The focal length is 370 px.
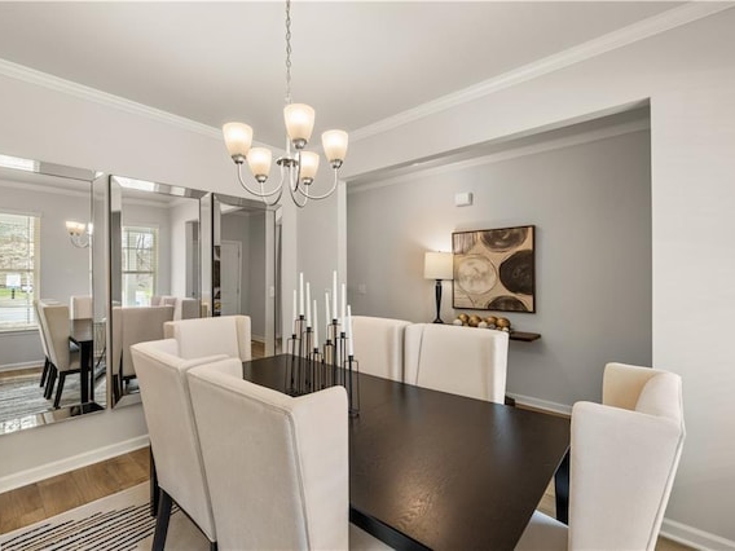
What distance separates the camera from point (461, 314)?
3952mm

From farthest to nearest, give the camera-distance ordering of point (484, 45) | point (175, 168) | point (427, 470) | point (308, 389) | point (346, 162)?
point (346, 162) → point (175, 168) → point (484, 45) → point (308, 389) → point (427, 470)

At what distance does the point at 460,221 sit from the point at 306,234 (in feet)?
5.51

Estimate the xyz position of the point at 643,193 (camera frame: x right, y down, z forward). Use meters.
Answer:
(2.23, -0.66, 3.10)

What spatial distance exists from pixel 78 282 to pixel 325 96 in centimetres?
215

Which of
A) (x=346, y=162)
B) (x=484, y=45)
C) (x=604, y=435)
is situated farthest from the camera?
(x=346, y=162)

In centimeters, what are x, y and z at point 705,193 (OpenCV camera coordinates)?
(161, -39, 184)

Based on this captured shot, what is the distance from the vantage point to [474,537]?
2.76ft

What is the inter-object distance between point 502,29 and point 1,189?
306cm

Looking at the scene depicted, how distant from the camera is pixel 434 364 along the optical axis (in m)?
2.05

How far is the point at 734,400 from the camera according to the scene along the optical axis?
70.1 inches

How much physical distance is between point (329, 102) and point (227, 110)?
0.81 meters

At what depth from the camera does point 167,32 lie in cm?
194

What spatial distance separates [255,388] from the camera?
2.98ft

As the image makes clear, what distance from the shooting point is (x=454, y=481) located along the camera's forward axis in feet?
3.45

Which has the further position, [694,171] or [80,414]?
[80,414]

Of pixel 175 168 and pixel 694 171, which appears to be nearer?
pixel 694 171

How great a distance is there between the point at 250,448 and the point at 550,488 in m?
2.14

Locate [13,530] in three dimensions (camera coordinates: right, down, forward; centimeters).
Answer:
(-179, 129, 183)

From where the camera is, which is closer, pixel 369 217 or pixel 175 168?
pixel 175 168

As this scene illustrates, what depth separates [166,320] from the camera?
9.61 feet

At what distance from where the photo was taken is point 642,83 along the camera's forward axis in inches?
79.8

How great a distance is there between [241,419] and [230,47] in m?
2.06
